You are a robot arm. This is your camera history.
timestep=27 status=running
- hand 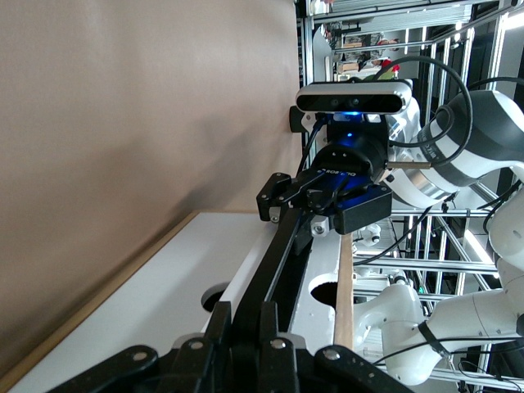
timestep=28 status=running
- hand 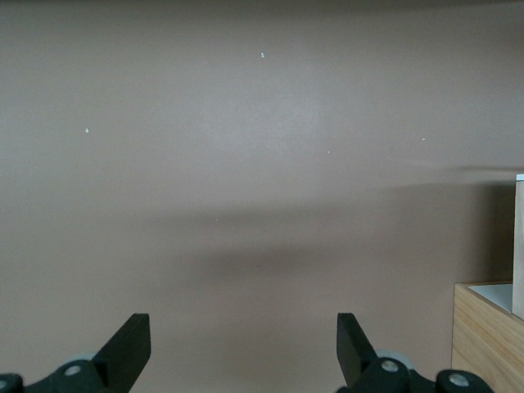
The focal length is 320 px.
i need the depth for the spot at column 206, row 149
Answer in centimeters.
52.6

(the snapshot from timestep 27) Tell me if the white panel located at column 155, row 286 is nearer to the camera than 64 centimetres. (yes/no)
yes

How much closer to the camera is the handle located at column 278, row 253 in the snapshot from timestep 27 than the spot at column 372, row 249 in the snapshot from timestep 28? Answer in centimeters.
36.0

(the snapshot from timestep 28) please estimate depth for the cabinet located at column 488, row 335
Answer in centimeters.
49.3

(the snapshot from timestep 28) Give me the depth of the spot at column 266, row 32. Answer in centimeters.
50.0

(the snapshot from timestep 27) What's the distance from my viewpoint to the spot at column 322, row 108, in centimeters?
33.8

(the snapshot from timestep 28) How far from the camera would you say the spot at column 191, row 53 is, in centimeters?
50.3

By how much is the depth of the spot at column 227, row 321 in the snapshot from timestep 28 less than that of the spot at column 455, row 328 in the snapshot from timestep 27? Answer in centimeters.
11.9

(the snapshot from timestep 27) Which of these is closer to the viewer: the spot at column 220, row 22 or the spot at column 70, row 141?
spot at column 70, row 141

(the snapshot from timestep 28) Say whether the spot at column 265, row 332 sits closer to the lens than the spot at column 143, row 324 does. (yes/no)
no

